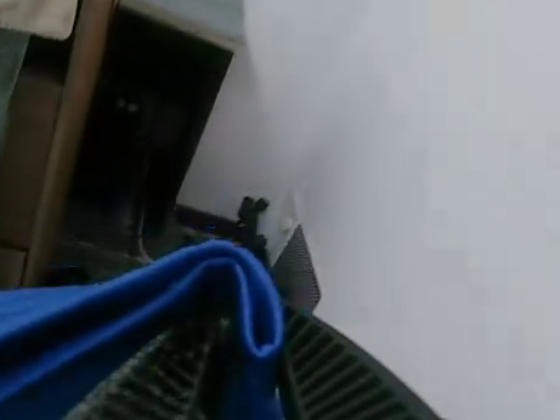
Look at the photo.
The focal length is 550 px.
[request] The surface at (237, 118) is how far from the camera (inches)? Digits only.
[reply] 64.3
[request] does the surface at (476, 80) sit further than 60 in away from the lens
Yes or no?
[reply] no
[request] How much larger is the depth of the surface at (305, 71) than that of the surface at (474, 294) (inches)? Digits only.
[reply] 34.0
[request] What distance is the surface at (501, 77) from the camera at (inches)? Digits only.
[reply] 30.3
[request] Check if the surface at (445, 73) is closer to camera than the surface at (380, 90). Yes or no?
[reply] yes
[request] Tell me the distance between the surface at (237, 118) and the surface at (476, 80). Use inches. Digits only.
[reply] 36.1
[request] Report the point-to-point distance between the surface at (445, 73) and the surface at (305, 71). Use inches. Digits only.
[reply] 26.5
